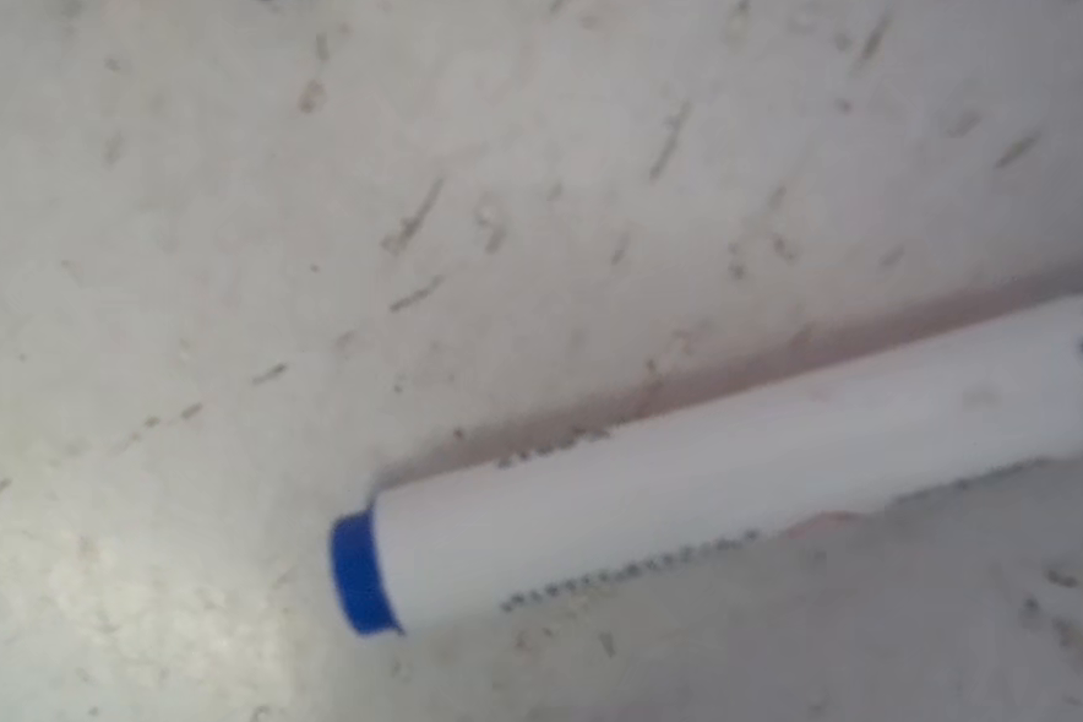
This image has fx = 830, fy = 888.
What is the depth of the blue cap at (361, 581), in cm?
7.7
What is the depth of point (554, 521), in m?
0.078
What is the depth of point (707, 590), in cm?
9.2
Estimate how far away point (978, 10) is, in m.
0.078
